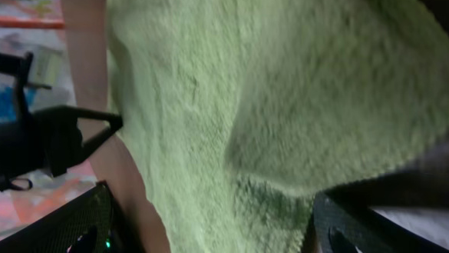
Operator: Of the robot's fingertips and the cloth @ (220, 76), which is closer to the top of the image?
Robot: The cloth @ (220, 76).
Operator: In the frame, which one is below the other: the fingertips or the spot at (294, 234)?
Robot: The spot at (294, 234).
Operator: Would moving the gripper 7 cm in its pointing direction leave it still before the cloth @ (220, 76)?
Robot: No.
